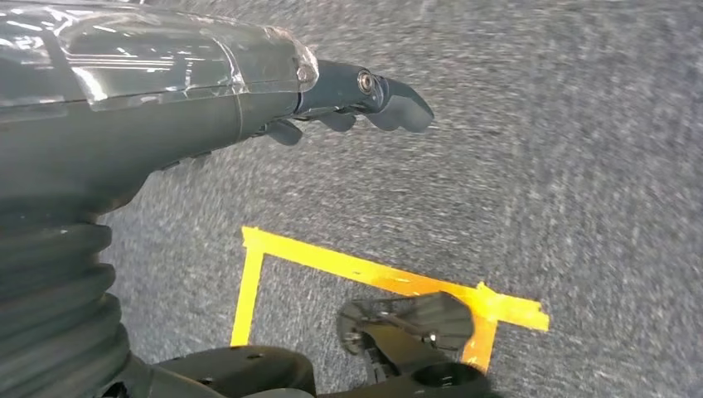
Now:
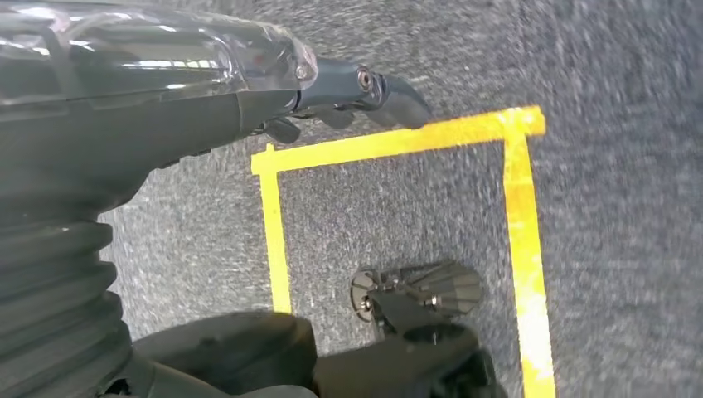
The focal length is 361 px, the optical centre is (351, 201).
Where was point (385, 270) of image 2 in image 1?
[372, 301]
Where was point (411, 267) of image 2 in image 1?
[400, 298]
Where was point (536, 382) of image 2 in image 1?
out of view
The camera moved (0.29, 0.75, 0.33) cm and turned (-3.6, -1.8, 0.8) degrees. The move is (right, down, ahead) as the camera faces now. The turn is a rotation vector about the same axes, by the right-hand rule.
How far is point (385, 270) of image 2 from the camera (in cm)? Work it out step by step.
Same point in image 1: (372, 301)
Lens distortion: small
With the camera's turn undone = (372, 301) rotated by (3.6, 1.8, -0.8) degrees = (384, 277)
Shift in y = 277 − 270 = 7 px, too small to triangulate
Depth ≈ 70.4 cm
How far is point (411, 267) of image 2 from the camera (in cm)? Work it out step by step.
Same point in image 1: (400, 298)
Lens distortion: small
With the camera's turn undone = (400, 298) rotated by (3.6, 1.8, -0.8) degrees = (412, 274)
Shift in y = 274 − 267 = 7 px, too small to triangulate
Depth ≈ 68.4 cm
